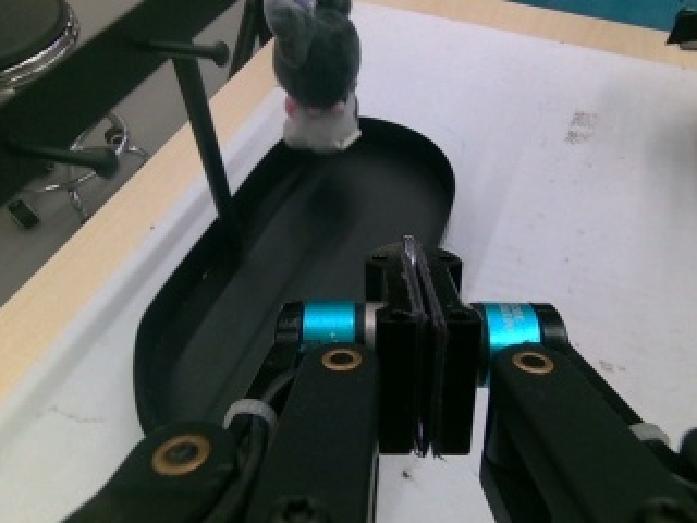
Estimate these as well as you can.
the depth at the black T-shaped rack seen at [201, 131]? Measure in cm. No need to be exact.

around 26 centimeters

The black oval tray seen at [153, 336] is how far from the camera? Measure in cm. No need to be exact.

around 30 centimeters

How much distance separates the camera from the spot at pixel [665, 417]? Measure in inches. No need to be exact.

around 11 inches

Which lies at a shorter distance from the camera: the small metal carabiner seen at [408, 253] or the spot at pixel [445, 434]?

the spot at pixel [445, 434]

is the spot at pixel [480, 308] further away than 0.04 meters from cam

yep

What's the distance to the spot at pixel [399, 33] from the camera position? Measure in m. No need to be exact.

around 0.53 meters

